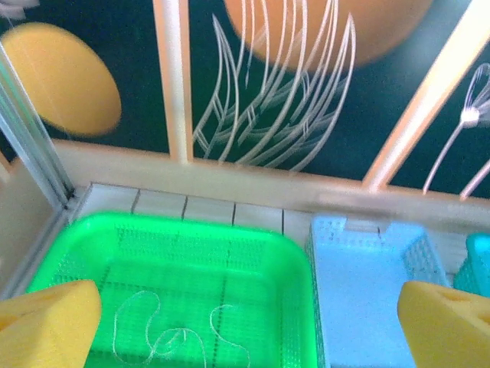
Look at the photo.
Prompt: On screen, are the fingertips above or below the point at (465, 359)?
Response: Above.

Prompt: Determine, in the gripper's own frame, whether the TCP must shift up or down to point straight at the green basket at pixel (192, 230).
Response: Down.

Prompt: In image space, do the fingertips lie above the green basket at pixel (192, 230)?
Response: No.

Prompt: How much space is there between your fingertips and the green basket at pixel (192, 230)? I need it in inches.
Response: Around 15.3 inches.

